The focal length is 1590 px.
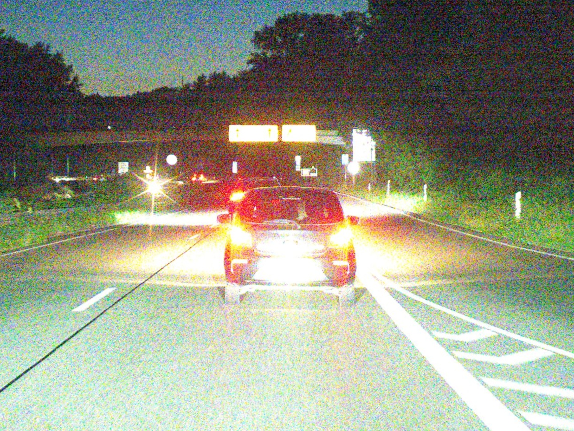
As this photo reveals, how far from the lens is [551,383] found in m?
12.6

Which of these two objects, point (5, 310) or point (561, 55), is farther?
point (561, 55)

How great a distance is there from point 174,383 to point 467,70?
52.9 metres

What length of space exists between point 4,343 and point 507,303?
25.9 ft

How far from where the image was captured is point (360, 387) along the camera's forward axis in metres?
12.1

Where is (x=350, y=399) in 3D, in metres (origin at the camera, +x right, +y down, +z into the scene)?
(0.45, 1.30, 11.34)

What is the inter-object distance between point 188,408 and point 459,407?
6.17 ft

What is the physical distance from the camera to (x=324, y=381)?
486 inches

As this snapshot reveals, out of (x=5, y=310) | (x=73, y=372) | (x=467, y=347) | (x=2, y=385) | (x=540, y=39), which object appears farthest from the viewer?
(x=540, y=39)

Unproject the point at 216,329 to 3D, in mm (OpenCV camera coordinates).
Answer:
(-725, 1173, 16404)

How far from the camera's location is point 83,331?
16.1 meters

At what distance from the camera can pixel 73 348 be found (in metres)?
14.4

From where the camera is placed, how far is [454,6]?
75.8m

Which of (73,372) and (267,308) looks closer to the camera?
(73,372)

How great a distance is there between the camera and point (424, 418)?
34.6 ft

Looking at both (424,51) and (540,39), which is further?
(424,51)

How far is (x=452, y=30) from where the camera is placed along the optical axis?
7803 centimetres

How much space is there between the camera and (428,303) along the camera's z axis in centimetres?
2040

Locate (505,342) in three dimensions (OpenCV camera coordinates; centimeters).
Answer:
(215, 124, 1574)

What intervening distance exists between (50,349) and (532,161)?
41.0 m

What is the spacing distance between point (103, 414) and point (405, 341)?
575cm

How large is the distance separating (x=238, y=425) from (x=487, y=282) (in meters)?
14.4

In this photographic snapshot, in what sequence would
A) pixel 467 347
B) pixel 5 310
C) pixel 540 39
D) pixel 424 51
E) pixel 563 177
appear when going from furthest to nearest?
1. pixel 424 51
2. pixel 563 177
3. pixel 540 39
4. pixel 5 310
5. pixel 467 347
